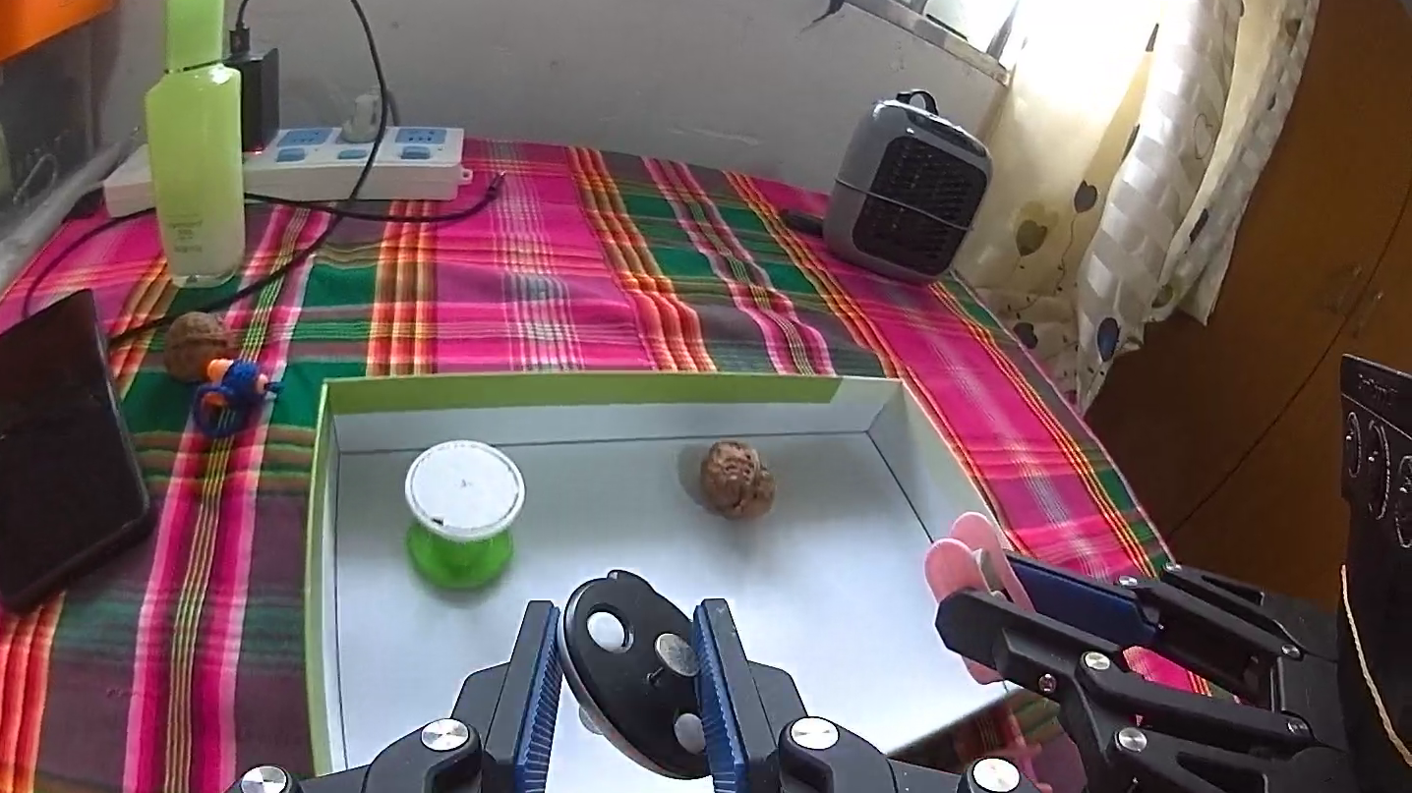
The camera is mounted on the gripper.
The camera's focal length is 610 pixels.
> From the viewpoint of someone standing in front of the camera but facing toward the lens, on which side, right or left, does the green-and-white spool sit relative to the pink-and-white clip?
Right.
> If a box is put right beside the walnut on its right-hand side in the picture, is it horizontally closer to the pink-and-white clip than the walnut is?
Yes.
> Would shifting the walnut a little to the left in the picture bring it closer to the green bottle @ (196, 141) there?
Yes.
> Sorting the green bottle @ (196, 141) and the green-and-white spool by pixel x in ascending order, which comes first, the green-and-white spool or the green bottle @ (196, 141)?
The green bottle.
